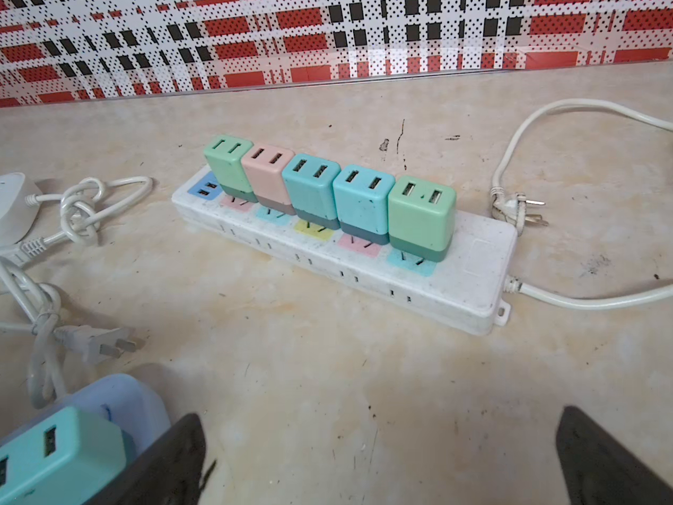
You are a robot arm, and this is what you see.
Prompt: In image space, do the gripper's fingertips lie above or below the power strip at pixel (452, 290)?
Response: below

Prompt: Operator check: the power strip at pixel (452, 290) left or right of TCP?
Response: right

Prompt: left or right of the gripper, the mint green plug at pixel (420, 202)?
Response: right

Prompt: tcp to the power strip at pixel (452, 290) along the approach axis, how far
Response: roughly 130 mm

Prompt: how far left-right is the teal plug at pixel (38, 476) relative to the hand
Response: left: 137 mm

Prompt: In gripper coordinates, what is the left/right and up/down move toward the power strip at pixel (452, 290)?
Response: right: 50 mm and down: 47 mm

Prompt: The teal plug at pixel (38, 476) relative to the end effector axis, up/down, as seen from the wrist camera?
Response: down: 59 mm

